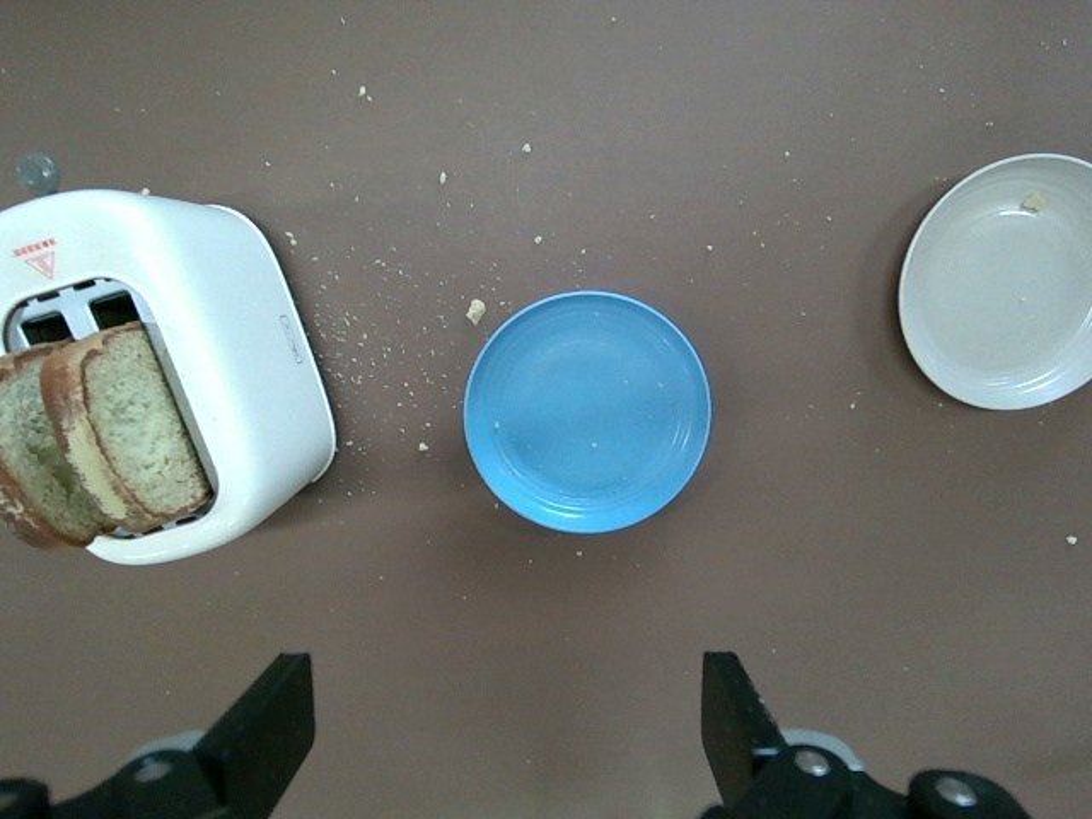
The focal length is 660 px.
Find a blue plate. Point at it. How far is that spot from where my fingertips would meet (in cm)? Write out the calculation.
Where the fingertips would meet: at (510, 666), depth ≈ 16.4 cm
Blue plate: at (589, 408), depth ≈ 54.7 cm
Ahead = object depth − fingertip depth = 54.7 − 16.4 = 38.3 cm
Right of the fingertips ≈ 4.1 cm
Down from the fingertips ≈ -6.9 cm
Total distance = √(ahead² + right² + down²) = √(38.3² + 4.1² + (-6.9)²) = 39.1 cm
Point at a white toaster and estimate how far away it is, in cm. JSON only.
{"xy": [92, 260], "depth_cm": 36.5}
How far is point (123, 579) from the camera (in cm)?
57.6
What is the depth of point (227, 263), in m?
0.429
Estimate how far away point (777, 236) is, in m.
0.526
